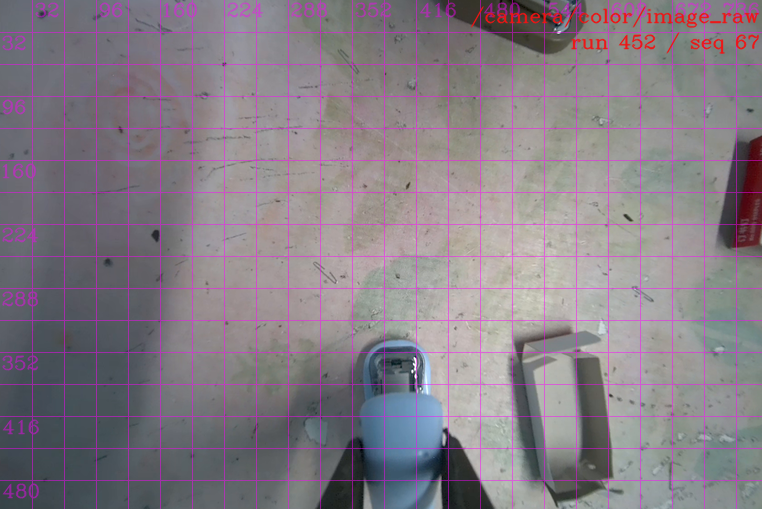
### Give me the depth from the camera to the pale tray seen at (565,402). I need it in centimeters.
14.2cm

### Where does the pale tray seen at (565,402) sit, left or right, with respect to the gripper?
right

